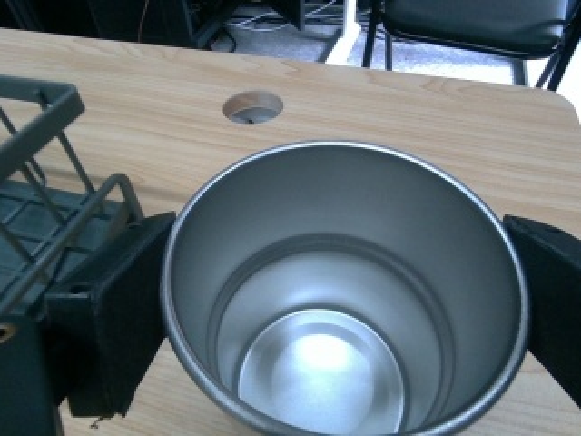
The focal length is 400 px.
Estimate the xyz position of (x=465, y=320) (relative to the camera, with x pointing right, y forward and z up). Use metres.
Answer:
(0.043, 0.096, -0.025)

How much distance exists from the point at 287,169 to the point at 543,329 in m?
0.067

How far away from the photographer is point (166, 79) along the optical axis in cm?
36.0

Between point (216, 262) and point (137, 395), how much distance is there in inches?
4.24

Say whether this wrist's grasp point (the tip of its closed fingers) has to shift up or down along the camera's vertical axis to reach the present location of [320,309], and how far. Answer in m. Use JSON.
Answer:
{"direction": "down", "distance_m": 0.024}

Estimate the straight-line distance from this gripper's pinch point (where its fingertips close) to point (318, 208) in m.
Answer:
0.010

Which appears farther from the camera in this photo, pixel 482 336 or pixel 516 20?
pixel 516 20

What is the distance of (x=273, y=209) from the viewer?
0.110 m

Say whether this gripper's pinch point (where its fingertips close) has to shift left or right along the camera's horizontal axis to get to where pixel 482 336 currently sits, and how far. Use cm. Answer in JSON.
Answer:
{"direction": "right", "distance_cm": 3.3}

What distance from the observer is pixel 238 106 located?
0.343m

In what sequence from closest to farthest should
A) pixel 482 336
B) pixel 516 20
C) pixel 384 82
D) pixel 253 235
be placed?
pixel 482 336, pixel 253 235, pixel 384 82, pixel 516 20

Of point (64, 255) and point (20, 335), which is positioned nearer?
point (20, 335)

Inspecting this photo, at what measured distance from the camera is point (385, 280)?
0.121m

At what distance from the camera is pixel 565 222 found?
0.754 ft

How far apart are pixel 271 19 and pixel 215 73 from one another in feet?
5.931

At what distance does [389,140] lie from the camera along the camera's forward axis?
11.31 inches

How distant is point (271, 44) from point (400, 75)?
1.571 metres

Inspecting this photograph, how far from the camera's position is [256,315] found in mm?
125

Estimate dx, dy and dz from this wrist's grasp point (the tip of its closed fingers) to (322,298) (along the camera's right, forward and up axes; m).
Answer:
(0.000, 0.019, -0.020)

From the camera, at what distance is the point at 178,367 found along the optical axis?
180 millimetres

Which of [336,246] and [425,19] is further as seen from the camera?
[425,19]

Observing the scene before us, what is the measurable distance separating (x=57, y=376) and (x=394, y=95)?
1.054 ft

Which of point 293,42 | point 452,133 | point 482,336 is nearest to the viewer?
point 482,336

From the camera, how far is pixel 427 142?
285 mm

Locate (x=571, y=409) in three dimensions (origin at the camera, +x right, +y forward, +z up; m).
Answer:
(0.117, 0.161, -0.080)

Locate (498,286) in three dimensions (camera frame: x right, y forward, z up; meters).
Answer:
(0.046, 0.086, -0.015)

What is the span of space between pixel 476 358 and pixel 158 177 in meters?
0.233
